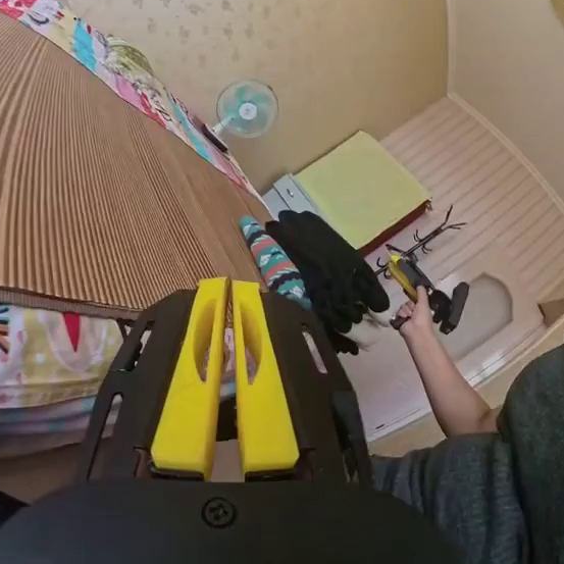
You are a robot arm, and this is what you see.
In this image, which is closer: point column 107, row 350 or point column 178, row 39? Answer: Point column 107, row 350
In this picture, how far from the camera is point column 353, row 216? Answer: 2.52 m
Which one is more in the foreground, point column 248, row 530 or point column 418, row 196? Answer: Point column 248, row 530
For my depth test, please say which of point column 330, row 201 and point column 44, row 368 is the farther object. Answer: Point column 330, row 201
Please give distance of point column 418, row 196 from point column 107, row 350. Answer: 2.67 m
